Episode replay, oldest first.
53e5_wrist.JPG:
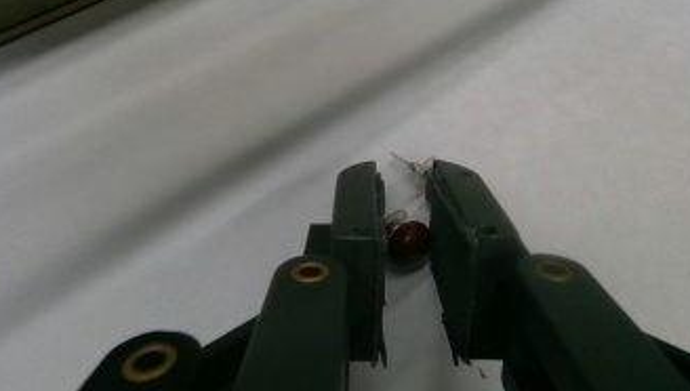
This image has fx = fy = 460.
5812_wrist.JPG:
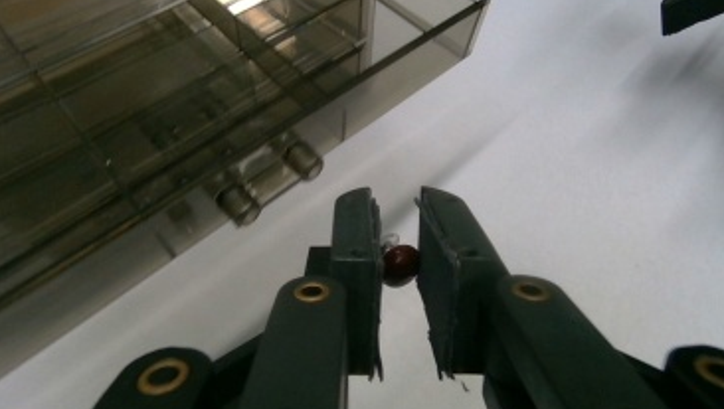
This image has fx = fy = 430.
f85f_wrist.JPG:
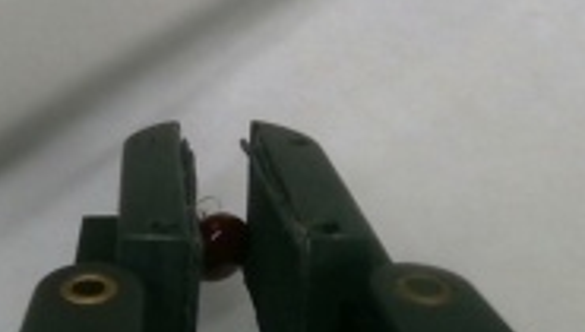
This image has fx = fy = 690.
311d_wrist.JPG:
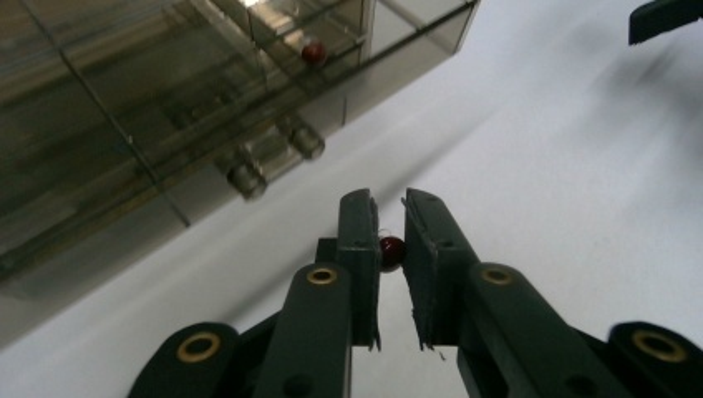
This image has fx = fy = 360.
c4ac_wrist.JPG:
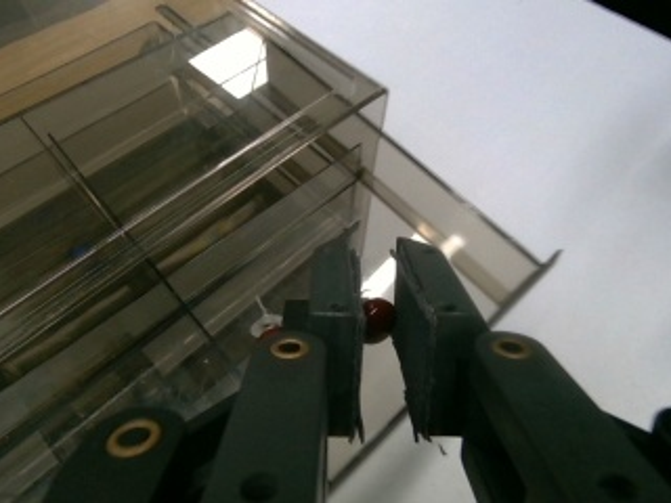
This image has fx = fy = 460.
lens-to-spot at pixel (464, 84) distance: 29.2 cm
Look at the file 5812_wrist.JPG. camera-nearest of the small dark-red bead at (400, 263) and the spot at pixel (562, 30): the small dark-red bead at (400, 263)
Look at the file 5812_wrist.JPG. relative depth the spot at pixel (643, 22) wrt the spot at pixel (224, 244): 11.9 cm
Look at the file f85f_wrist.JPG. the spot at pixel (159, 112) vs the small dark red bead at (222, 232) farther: the spot at pixel (159, 112)
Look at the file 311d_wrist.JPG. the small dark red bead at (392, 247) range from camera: 9.2 cm
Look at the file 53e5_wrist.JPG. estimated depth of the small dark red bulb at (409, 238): 9.2 cm
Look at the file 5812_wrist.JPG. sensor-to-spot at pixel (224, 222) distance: 13.7 cm
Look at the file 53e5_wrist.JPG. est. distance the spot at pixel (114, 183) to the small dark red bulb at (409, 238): 7.6 cm
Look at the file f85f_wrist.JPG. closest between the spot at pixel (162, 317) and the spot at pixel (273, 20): the spot at pixel (162, 317)
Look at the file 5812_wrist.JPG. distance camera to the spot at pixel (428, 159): 24.8 cm
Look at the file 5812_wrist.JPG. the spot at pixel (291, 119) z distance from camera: 13.1 cm
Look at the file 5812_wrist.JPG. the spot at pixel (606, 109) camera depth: 27.9 cm
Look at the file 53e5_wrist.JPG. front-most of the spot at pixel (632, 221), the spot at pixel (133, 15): the spot at pixel (632, 221)
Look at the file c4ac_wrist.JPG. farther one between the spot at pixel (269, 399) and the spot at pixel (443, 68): the spot at pixel (443, 68)
